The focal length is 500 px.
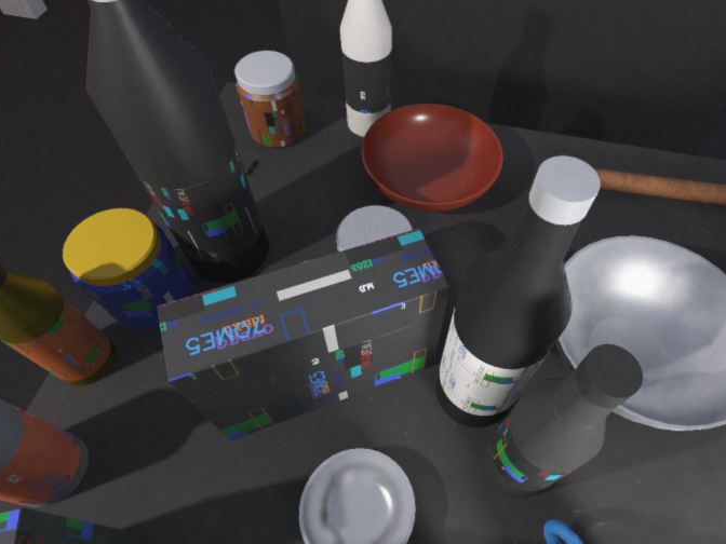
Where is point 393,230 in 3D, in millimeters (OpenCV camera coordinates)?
(29, -39, 461)

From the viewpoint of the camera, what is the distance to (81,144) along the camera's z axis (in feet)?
6.495

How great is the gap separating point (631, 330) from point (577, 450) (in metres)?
0.258

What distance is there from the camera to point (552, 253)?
258mm

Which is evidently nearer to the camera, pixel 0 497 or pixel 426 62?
pixel 0 497

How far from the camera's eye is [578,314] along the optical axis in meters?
0.509

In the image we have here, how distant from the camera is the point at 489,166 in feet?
2.002

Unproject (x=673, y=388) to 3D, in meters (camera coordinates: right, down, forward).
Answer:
(0.308, 0.115, 0.467)

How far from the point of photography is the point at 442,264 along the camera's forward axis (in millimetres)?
565

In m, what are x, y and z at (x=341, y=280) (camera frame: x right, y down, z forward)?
(-0.015, 0.006, 0.374)

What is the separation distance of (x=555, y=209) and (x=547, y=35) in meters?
0.731

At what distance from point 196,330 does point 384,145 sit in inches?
15.00

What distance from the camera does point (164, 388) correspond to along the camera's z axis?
501mm

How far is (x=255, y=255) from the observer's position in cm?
55.3

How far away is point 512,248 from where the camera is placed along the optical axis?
277 millimetres

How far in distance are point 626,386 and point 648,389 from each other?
0.905ft

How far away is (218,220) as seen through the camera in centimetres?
47.9

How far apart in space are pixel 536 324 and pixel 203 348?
0.221 metres

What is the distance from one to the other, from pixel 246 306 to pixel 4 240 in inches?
69.26
